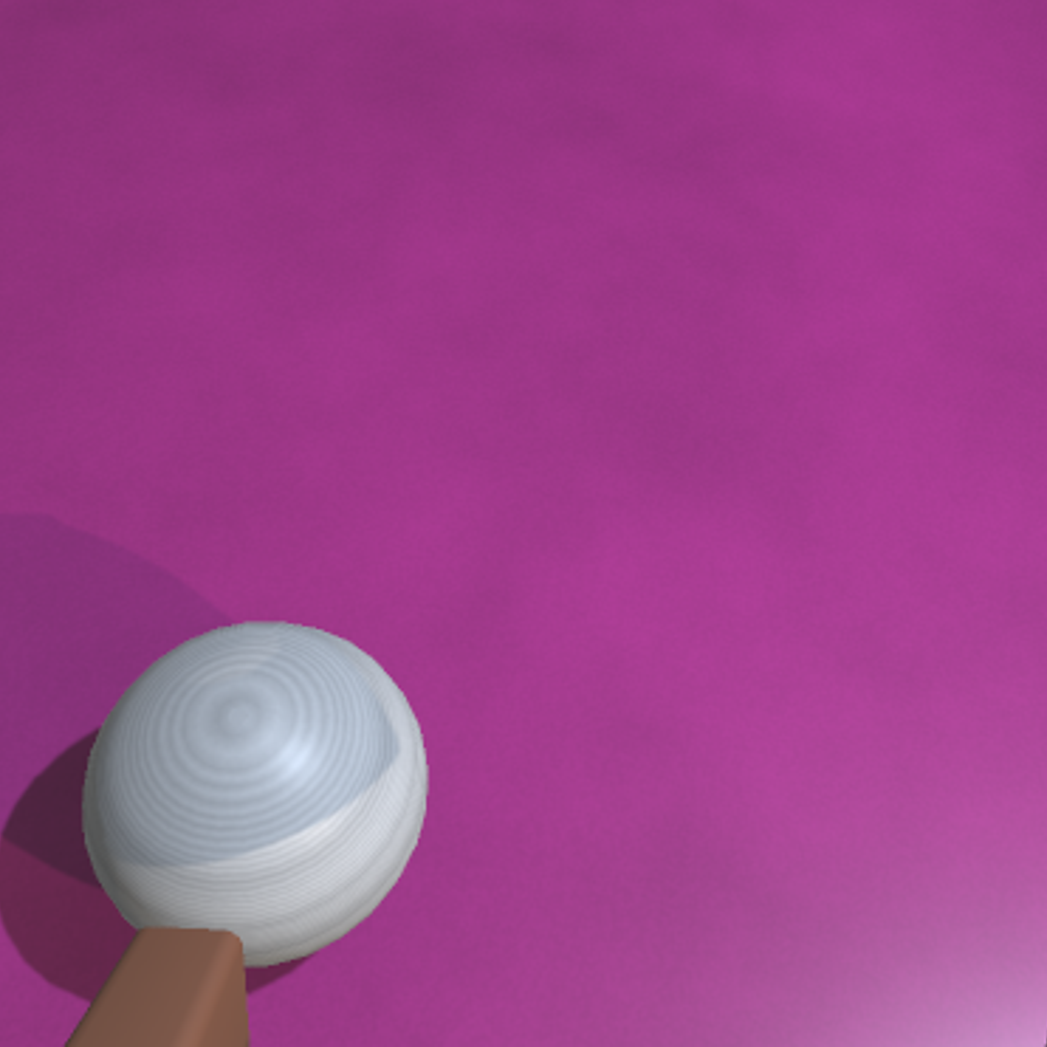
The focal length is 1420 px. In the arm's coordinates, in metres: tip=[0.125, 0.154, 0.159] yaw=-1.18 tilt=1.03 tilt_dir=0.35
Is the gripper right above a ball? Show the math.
Ball: at (255, 788)
Spot straight below the gripper: below the picture
Error right in the picture ≈ -0.040 m
Error up in the picture ≈ 0.031 m
Picture right, in the arm's axes = (cos(yaw), sin(yaw)) = (cos(-1.18), sin(-1.18)) = (0.381, -0.925)
Picture up, in the arm's axes = (-sin(yaw), cos(yaw)) = (0.925, 0.381)
Move = error right · picture right + error up · picture up = -0.040 · (0.381, -0.925) + 0.031 · (0.925, 0.381) = (0.013, 0.049) m
Target = tip + move = (0.125, 0.154) + (0.013, 0.049) = (0.138, 0.203) m
Length of the move = √(0.013² + 0.049²) = 0.051 m
Lined up (within 0.02 m)? 0.051 ≥ 0.02, so no
